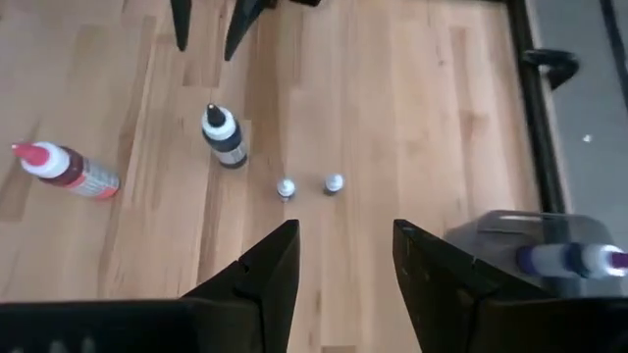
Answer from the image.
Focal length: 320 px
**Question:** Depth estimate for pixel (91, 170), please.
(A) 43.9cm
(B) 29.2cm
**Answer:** (B)

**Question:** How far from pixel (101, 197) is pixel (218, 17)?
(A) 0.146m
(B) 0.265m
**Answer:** (B)

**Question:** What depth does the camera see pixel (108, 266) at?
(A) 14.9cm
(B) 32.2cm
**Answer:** (B)

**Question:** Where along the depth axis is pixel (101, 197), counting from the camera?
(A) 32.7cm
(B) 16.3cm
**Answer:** (A)

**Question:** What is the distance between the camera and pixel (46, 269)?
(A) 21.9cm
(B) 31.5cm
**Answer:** (B)

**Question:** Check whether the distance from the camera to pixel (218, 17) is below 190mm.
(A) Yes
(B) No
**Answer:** (B)

